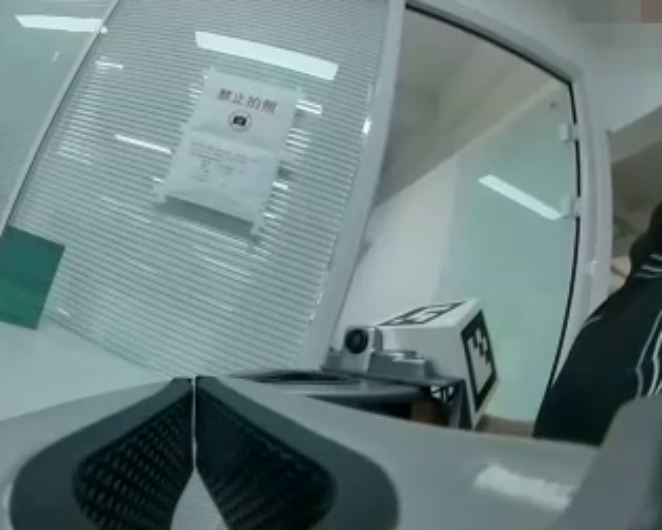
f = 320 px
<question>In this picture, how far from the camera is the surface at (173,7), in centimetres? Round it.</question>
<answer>Roughly 89 centimetres from the viewpoint.</answer>
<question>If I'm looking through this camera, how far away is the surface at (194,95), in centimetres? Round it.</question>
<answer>Looks like 89 centimetres.</answer>
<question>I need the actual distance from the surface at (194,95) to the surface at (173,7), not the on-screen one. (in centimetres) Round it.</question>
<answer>About 47 centimetres, straight-line.</answer>
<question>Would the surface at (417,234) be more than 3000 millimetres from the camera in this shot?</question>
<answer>no</answer>
